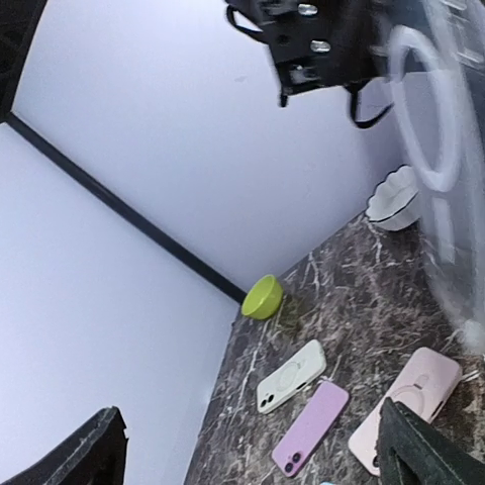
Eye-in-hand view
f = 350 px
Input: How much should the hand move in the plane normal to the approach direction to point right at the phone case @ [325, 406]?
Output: Right by 11.0 centimetres, down by 29.9 centimetres
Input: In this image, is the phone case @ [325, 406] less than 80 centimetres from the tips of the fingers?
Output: Yep
